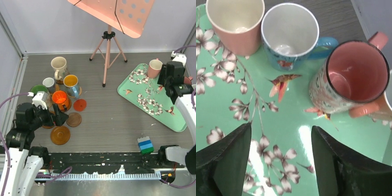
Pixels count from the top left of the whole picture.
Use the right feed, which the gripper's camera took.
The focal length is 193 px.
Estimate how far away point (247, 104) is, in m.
0.350
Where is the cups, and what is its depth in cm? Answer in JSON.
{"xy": [236, 20], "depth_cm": 34.4}
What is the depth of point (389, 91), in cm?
29.7
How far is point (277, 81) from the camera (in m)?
0.360
